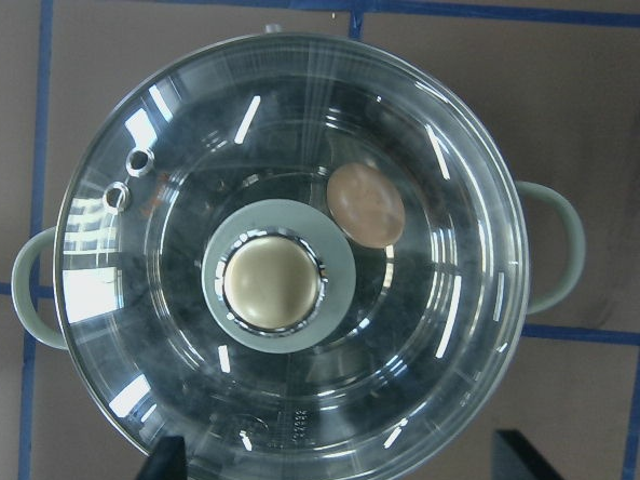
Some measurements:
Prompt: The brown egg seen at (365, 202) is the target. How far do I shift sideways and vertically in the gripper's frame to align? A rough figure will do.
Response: Move the gripper 3 centimeters right and 8 centimeters up.

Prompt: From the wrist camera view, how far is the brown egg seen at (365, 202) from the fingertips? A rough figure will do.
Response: Something like 16 centimeters.

